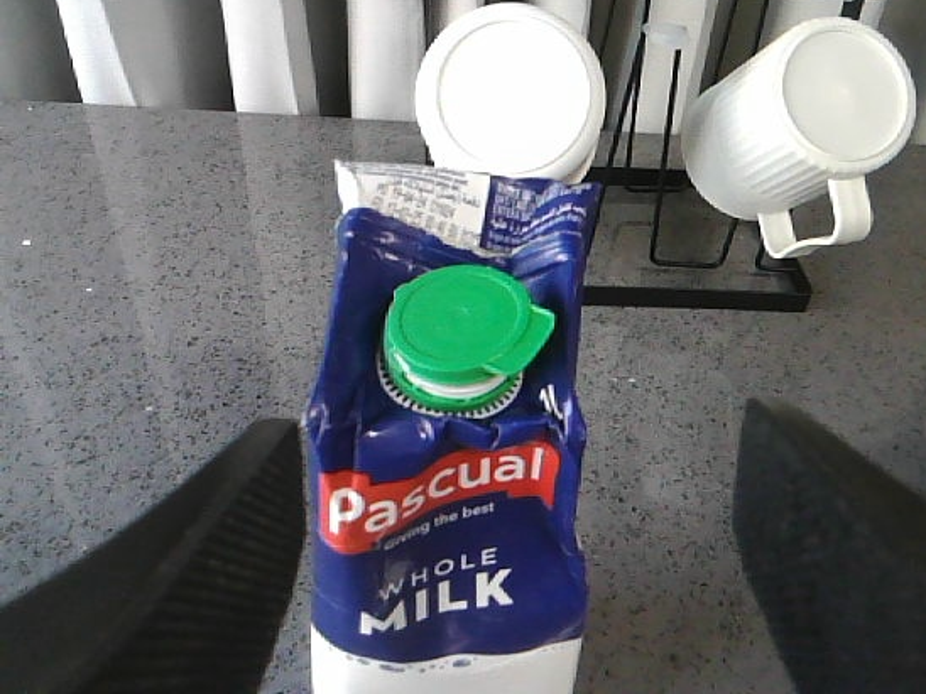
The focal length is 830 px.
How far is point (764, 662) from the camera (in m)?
0.315
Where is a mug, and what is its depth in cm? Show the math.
Pixel: (817, 112)
Opposite edges: (722, 210), (908, 73)
Apparent size = √((908 - 722)² + (210 - 73)²) = 231 px
Actual size ≈ 11.1 cm
Distance from the camera = focal length · actual size / apparent size = 830 · 11.1 / 231 = 39.9 cm
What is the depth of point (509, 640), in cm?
19.9
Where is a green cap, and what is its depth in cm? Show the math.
Pixel: (467, 330)
Opposite edges: (407, 396), (505, 273)
Apparent size = √((505 - 407)² + (396 - 273)²) = 157 px
Actual size ≈ 3.2 cm
Distance from the camera = focal length · actual size / apparent size = 830 · 3.2 / 157 = 16.9 cm
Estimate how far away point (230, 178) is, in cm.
53.3
